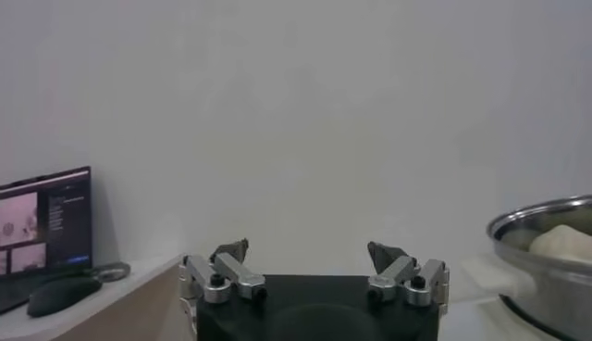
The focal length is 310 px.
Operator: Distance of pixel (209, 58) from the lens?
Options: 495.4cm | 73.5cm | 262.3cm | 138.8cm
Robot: 73.5cm
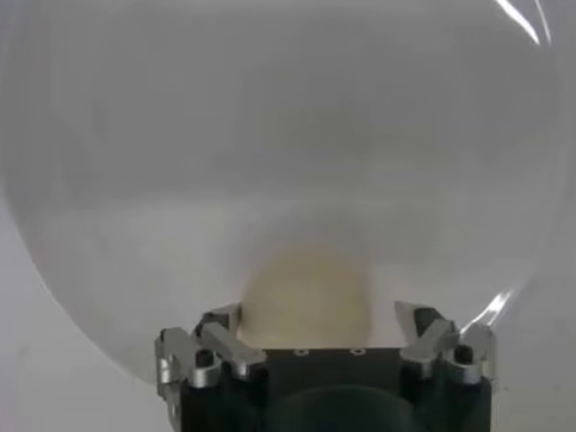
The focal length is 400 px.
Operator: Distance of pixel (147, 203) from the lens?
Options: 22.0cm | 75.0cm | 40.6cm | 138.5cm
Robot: 22.0cm
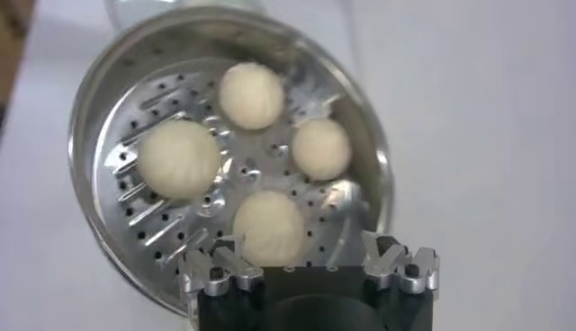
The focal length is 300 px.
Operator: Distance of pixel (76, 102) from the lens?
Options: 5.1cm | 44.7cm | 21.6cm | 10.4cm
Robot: 21.6cm
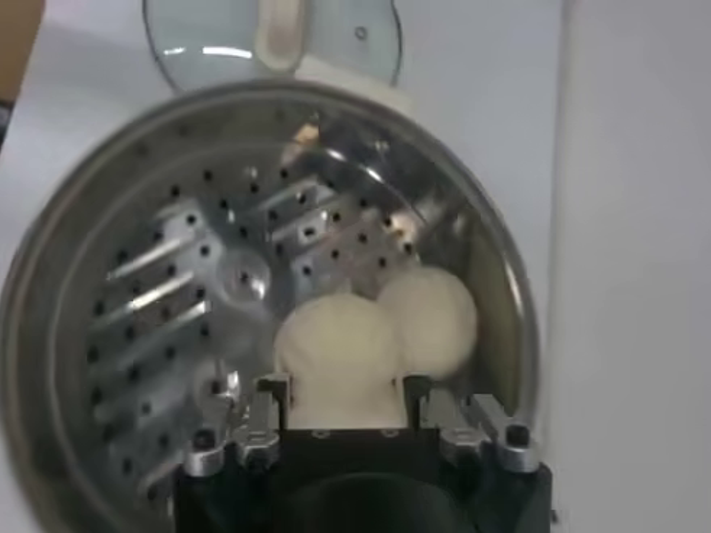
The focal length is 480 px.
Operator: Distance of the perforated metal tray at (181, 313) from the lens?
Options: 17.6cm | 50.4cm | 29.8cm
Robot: 29.8cm
